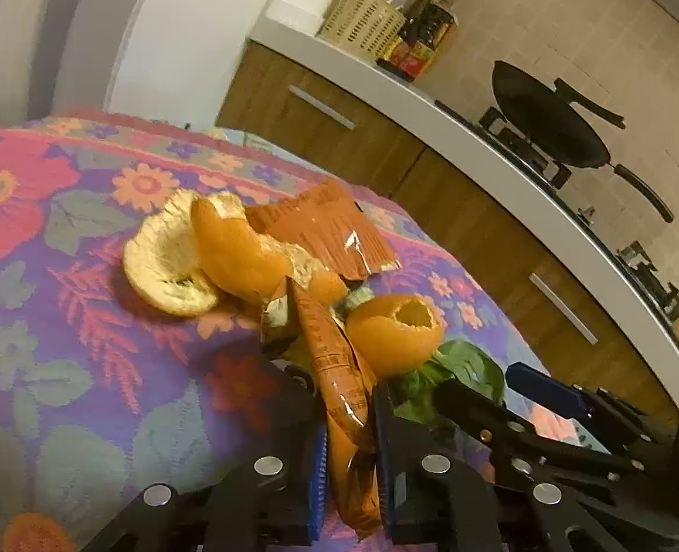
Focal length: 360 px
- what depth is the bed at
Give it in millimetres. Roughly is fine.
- No bed visible
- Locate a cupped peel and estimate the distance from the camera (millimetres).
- (396, 329), 155 millimeters
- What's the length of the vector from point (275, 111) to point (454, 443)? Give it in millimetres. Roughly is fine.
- 591 millimeters
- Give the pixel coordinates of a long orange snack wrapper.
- (340, 382)
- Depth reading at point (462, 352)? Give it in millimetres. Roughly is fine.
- 214 millimeters
